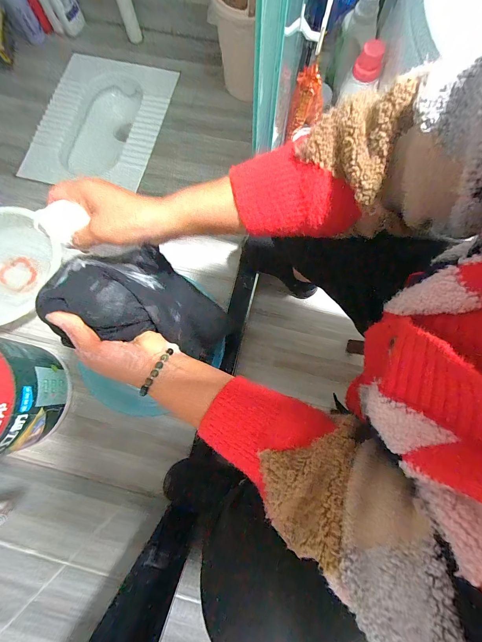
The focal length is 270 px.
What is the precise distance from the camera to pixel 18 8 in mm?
945

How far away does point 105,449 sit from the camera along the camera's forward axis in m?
0.71

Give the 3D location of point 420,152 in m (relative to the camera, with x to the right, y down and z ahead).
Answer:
(0.147, -0.138, 0.221)

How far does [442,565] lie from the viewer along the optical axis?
149 millimetres

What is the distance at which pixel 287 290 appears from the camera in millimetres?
793

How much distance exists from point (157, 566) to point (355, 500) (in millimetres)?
429

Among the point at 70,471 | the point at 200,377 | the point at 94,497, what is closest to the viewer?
the point at 200,377

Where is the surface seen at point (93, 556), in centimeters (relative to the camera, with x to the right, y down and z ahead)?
(-24.2, 38.7, 44.5)

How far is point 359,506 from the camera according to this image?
20.8cm

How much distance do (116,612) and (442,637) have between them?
0.43 metres

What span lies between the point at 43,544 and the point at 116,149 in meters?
1.29

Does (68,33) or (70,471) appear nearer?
(70,471)

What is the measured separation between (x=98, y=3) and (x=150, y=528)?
1.66 meters

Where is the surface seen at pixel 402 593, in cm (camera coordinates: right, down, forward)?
(9.6, 16.2, 16.1)

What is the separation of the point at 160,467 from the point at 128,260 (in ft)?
1.96

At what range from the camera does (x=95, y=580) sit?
1.315ft

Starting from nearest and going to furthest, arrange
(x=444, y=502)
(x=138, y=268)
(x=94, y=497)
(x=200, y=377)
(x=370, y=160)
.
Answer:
(x=444, y=502), (x=370, y=160), (x=200, y=377), (x=138, y=268), (x=94, y=497)

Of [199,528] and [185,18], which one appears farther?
[185,18]

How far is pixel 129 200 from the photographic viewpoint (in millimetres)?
264

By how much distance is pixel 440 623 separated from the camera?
0.14m

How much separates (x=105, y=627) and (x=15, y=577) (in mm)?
149

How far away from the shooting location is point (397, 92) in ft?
0.68

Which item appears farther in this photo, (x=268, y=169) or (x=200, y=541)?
(x=200, y=541)
